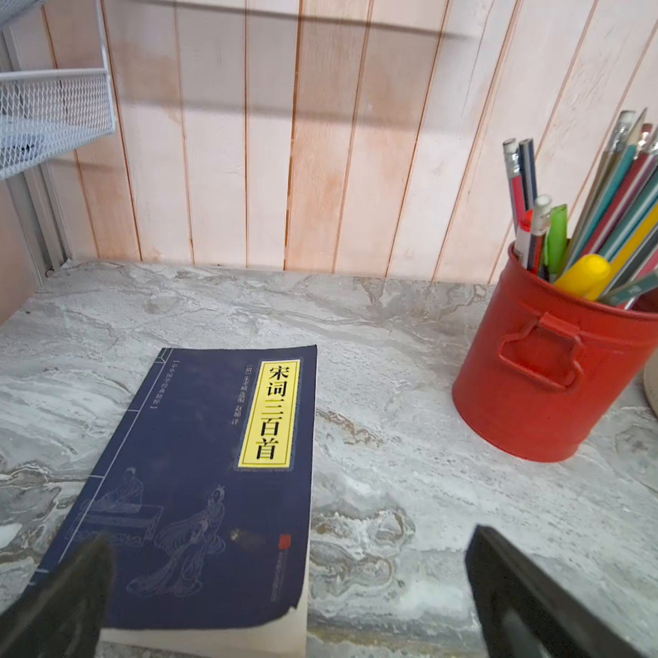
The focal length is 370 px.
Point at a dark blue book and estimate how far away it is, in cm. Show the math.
Pixel: (196, 492)
Edge pixels: (80, 493), (310, 502)
Apparent size = √((310 - 80)² + (502 - 493)²) = 230 px
Physical size ≈ 12.5 cm
Depth = focal length × physical size / apparent size = 370 × 12.5 / 230 = 20.1 cm
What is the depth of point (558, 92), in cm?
37.6
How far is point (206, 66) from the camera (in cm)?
35.8
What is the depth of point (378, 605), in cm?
18.1
